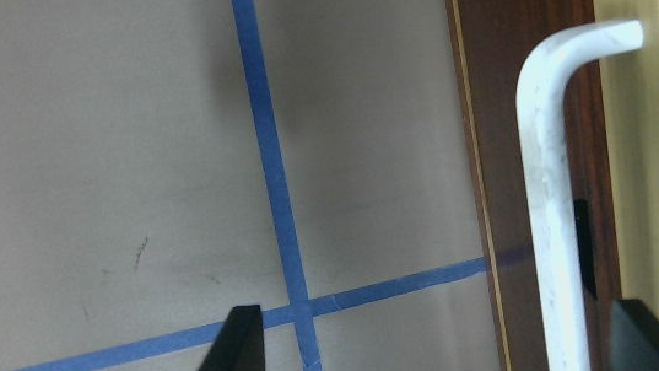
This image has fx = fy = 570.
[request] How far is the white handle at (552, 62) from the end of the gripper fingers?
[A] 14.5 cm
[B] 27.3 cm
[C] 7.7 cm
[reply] [C] 7.7 cm
